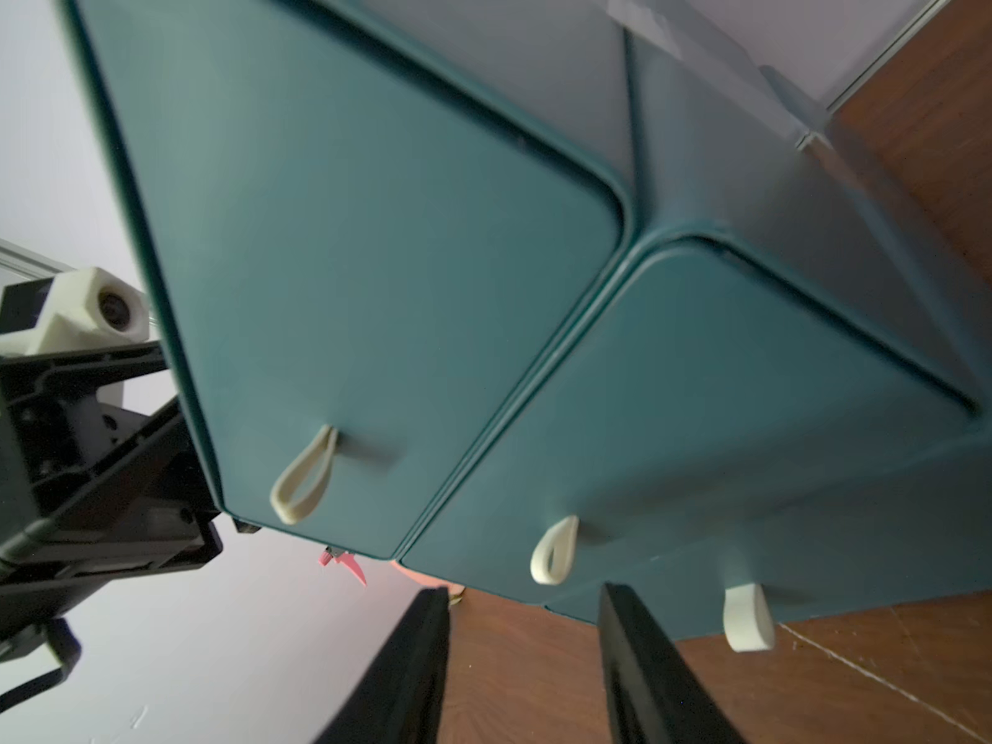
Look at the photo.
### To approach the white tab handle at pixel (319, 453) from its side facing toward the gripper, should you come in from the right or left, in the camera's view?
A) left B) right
B

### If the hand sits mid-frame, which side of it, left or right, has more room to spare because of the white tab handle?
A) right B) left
A

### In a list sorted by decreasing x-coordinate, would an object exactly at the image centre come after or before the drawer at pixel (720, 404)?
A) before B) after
B

